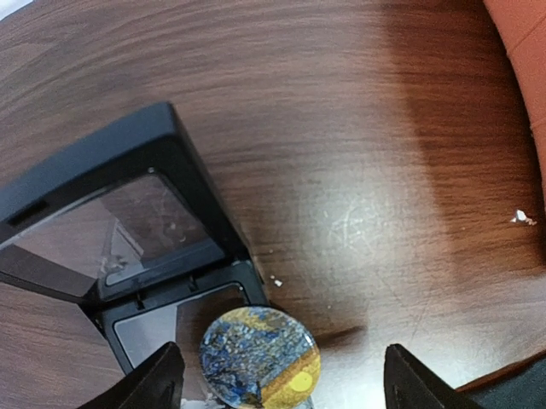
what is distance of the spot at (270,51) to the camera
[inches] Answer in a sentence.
The range from the camera to the spot at (270,51) is 4.4 inches.
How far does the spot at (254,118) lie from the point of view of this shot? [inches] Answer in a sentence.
The spot at (254,118) has a depth from the camera of 4.3 inches.
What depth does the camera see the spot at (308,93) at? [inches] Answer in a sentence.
In camera coordinates, the spot at (308,93) has a depth of 4.4 inches.
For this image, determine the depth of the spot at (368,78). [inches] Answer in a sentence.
The photo places the spot at (368,78) at a depth of 4.4 inches.
